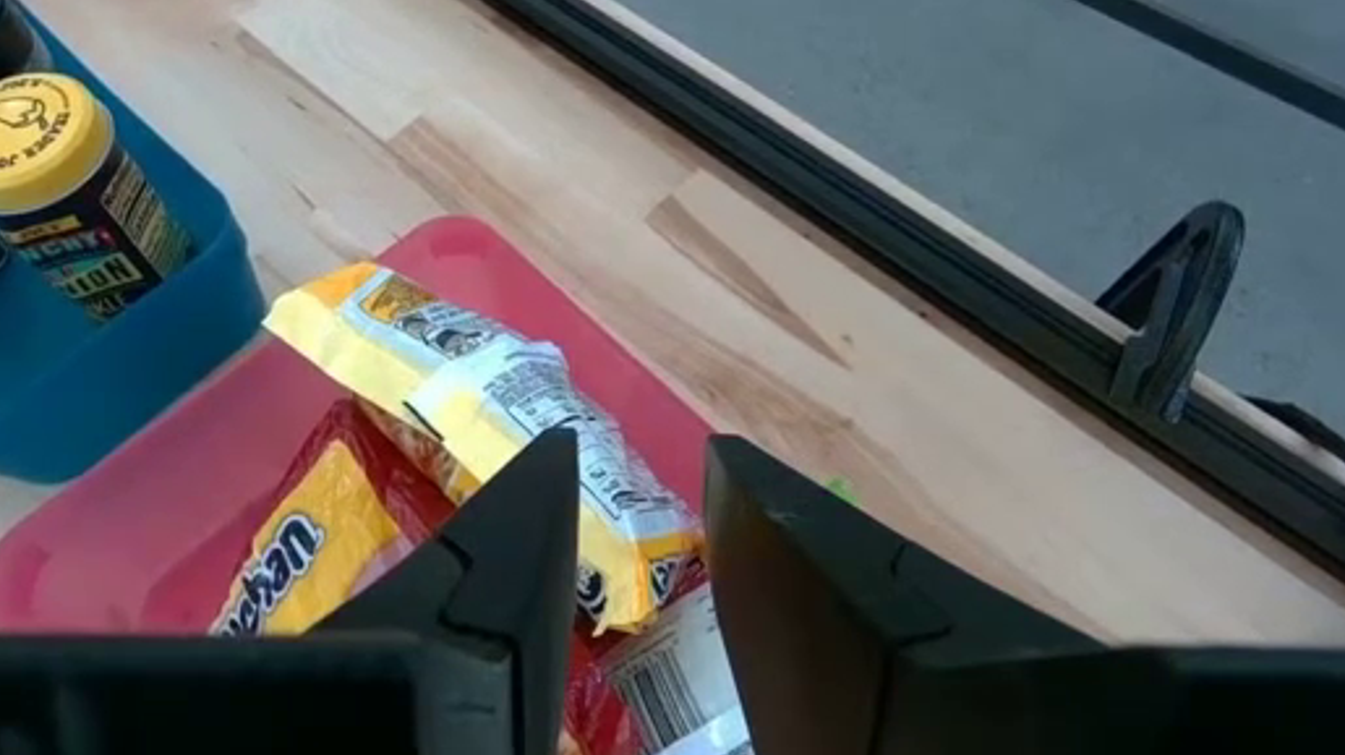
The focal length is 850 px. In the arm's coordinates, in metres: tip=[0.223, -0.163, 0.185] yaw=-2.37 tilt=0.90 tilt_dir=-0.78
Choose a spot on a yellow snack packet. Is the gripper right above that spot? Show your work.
Yellow snack packet: at (427, 359)
Going straight down, the gripper lands at: (626, 615)
Error right in the image: about -0.046 m
Error up in the image: about 0.057 m
Image right, in the arm's axes = (cos(yaw), sin(yaw)) = (cos(-2.37), sin(-2.37)) = (-0.717, -0.697)
Image up, in the arm's axes = (-sin(yaw), cos(yaw)) = (0.697, -0.717)
Move = error right * image right + error up * image up = -0.046 * (-0.717, -0.697) + 0.057 * (0.697, -0.717) = (0.073, -0.009) m
Target = tip + move = (0.223, -0.163) + (0.073, -0.009) = (0.296, -0.172) m
Distance to move = sqrt(0.073^2 + (-0.009)^2) = 0.074 m
Lined up (within 0.02 m)? 0.074 >= 0.02, so no
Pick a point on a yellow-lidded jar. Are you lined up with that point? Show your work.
Yellow-lidded jar: at (37, 171)
Going straight down, the gripper lands at: (626, 615)
Error right in the image: about -0.171 m
Error up in the image: about 0.128 m
Image right, in the arm's axes = (cos(yaw), sin(yaw)) = (cos(-2.37), sin(-2.37)) = (-0.717, -0.697)
Image up, in the arm's axes = (-sin(yaw), cos(yaw)) = (0.697, -0.717)
Move = error right * image right + error up * image up = -0.171 * (-0.717, -0.697) + 0.128 * (0.697, -0.717) = (0.212, 0.027) m
Target = tip + move = (0.223, -0.163) + (0.212, 0.027) = (0.435, -0.136) m
Distance to move = sqrt(0.212^2 + 0.027^2) = 0.214 m
Lined up (within 0.02 m)? 0.214 >= 0.02, so no
